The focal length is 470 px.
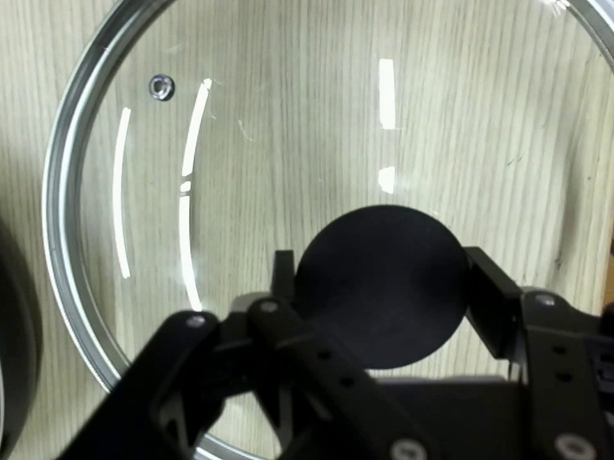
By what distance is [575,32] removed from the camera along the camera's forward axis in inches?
9.75

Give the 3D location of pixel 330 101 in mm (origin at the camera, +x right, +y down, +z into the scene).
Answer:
(13, -71, 258)

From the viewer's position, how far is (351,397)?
0.264ft

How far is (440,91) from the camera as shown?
256 mm

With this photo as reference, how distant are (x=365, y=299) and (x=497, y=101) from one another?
0.161 meters

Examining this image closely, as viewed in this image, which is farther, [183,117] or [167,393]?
[183,117]

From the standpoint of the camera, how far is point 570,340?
3.87 inches

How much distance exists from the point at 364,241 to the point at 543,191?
161mm

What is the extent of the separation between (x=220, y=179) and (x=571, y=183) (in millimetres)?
196

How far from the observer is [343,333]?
155 millimetres

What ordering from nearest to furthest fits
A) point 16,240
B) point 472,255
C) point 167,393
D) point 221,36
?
point 167,393 < point 472,255 < point 221,36 < point 16,240

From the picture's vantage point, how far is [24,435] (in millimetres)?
305

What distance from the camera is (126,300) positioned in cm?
28.4

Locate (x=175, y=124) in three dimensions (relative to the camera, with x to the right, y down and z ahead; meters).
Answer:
(-0.075, -0.060, 0.263)

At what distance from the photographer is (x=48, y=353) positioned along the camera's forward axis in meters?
0.293

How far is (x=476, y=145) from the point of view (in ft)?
0.855

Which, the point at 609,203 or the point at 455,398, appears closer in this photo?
the point at 455,398

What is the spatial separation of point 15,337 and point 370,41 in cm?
25.0

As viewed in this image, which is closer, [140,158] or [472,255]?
[472,255]

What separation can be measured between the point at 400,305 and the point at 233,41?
0.177m

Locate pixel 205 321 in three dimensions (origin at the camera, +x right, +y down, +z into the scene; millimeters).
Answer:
(-25, 23, 114)

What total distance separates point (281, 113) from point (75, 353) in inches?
7.79

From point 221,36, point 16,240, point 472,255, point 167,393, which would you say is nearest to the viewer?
point 167,393
